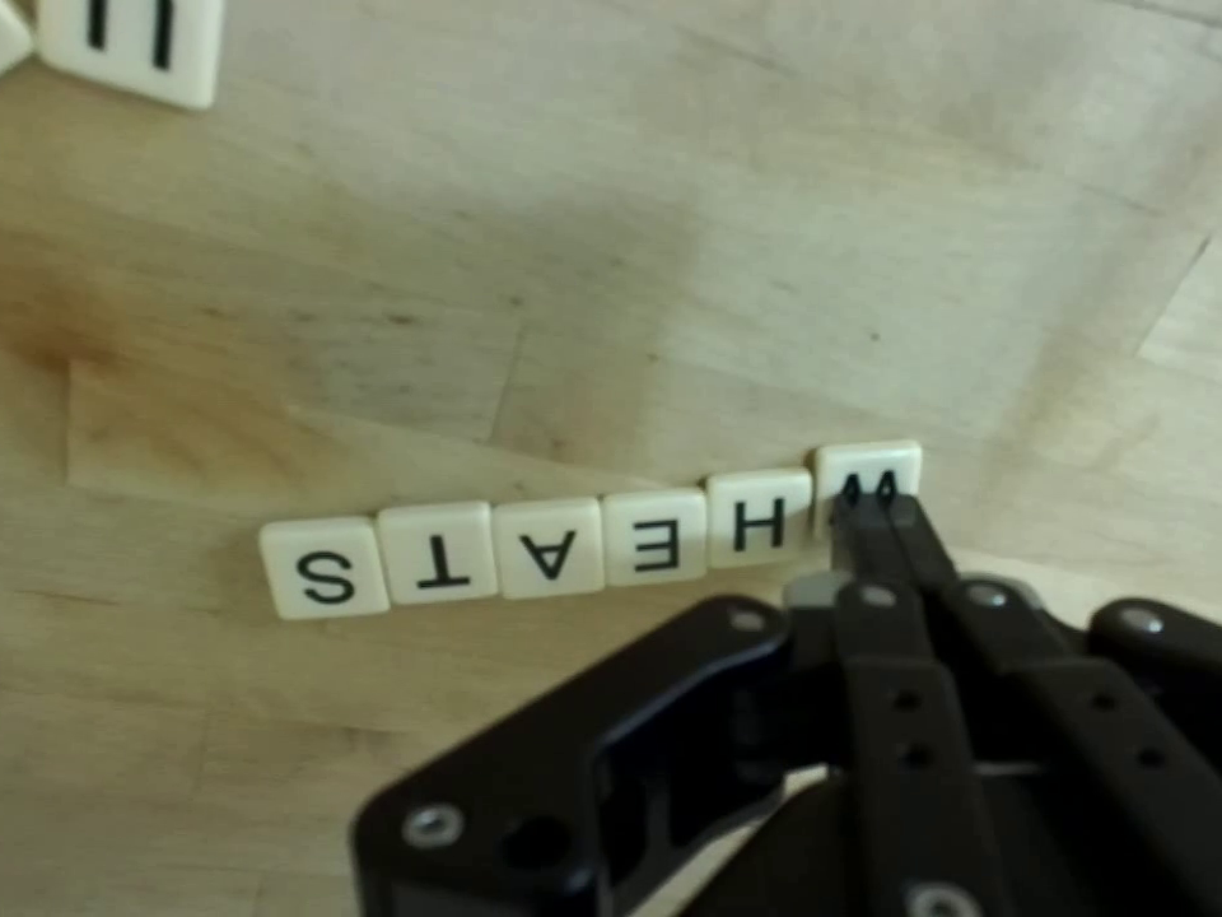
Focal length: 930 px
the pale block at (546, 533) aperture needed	0.7 in
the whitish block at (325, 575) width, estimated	0.7 in
